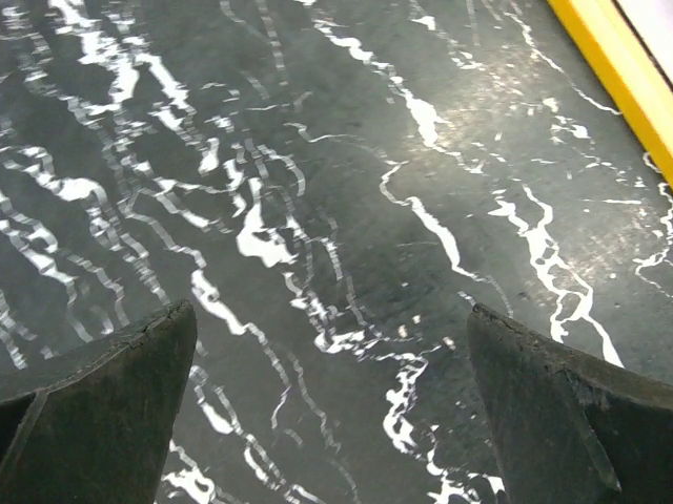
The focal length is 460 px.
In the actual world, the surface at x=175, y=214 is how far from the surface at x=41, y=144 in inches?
4.4 inches.
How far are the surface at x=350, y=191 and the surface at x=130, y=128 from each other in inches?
6.0 inches.
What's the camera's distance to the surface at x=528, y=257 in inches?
10.2 inches.
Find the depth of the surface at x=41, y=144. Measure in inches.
12.4 inches.
